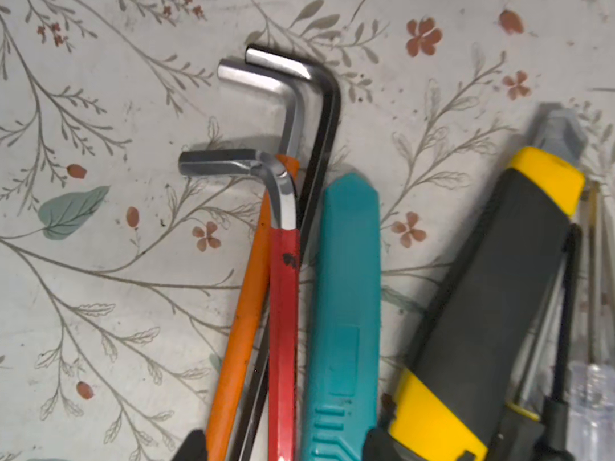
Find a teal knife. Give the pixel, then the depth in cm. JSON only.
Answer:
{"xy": [346, 317], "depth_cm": 15.4}

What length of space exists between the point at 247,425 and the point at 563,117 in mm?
179

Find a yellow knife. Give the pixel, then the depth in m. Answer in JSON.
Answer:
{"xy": [500, 293], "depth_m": 0.156}

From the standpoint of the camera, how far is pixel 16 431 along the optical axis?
0.509 feet

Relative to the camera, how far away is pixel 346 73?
17.1 cm

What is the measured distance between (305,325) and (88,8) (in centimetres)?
16.2

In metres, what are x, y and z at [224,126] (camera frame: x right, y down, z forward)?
(-0.037, -0.043, 0.166)

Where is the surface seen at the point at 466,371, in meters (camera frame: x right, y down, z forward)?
(0.060, 0.051, 0.151)

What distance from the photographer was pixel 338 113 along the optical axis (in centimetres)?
16.3

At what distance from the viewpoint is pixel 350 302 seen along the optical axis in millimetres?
155

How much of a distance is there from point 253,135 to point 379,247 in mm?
70

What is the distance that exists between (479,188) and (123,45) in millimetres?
167

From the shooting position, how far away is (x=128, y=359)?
159 millimetres

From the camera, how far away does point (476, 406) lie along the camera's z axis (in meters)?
0.151

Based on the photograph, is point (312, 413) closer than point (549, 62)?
Yes

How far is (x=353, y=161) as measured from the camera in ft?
0.555

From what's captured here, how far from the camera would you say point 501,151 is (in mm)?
173

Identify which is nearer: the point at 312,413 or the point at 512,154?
the point at 312,413
